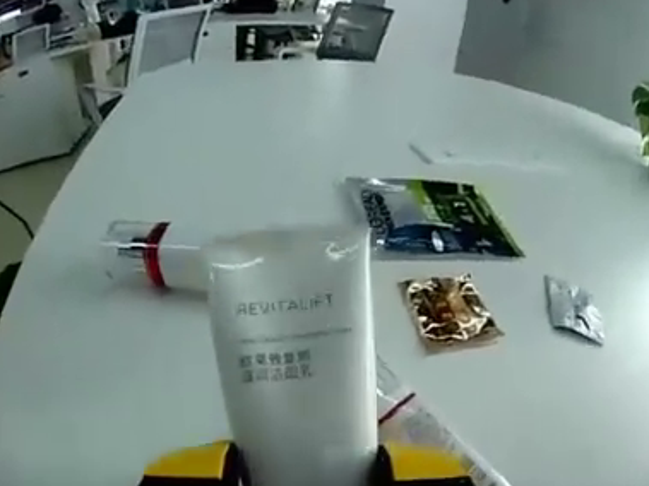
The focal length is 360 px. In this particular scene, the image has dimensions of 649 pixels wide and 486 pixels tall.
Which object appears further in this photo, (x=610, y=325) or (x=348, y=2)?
(x=348, y=2)

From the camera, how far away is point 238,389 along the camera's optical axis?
0.096 metres

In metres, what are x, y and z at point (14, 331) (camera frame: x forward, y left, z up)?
(0.193, 0.235, -0.060)

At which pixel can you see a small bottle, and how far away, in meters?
[149,255], 0.223 meters

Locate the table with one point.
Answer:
[637, 403]

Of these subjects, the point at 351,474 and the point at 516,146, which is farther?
the point at 516,146

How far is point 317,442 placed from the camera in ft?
0.305

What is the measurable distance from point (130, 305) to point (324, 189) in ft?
0.694

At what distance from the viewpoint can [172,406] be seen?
175mm

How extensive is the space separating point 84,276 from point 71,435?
136mm

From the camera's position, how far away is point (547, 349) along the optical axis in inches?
8.88

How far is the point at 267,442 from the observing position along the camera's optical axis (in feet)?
0.305

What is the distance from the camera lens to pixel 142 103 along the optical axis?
0.568m

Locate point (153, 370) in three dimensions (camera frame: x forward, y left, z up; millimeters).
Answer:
(191, 103, -75)

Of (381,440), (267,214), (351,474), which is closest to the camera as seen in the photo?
(351,474)

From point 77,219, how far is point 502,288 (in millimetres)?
397

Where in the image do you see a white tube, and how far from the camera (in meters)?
[295, 403], 0.094 meters

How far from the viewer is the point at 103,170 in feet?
1.227

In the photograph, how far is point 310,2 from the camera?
306.9 centimetres

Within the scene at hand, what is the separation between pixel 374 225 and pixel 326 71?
600mm
